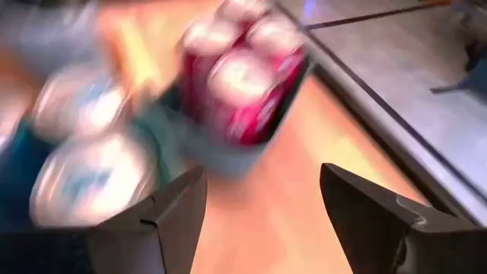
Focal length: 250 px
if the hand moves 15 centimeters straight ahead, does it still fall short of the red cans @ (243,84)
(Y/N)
N
